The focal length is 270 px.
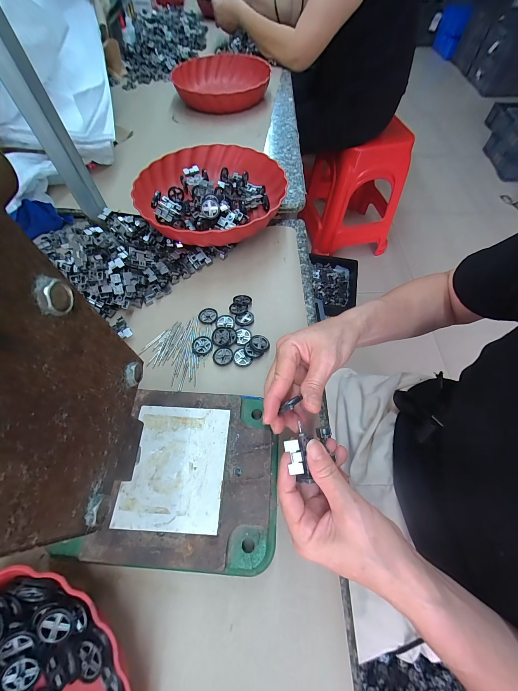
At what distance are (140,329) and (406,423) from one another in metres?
0.403

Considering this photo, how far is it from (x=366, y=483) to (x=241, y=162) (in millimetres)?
581

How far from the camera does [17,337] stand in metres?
0.070

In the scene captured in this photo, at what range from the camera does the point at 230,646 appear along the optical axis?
0.761ft

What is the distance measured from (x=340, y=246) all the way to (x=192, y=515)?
1309 millimetres

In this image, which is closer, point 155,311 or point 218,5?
point 155,311

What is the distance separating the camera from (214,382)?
34.3cm

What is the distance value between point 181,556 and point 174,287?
33.7 centimetres

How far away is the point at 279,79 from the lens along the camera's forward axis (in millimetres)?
703

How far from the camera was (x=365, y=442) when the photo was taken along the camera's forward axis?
428mm

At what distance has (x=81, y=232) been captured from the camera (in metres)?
0.442

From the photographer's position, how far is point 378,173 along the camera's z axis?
1.064 meters

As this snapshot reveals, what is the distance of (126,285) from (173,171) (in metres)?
0.253

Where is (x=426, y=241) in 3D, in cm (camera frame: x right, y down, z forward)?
(96.5, -59.9, 153.1)

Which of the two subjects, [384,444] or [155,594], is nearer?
[155,594]

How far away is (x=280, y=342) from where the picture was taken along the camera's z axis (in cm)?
26.5

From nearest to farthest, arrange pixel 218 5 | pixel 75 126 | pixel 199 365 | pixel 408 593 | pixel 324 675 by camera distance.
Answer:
1. pixel 408 593
2. pixel 324 675
3. pixel 199 365
4. pixel 75 126
5. pixel 218 5

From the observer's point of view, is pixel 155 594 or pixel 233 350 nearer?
pixel 155 594

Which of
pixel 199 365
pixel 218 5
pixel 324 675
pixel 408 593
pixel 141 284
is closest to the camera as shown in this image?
pixel 408 593

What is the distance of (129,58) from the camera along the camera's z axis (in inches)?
30.14

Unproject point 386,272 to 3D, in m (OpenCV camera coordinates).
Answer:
(0.740, -0.422, 1.543)

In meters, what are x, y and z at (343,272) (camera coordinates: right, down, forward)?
(0.410, -0.354, 1.294)

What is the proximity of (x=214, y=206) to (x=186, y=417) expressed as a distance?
0.977ft
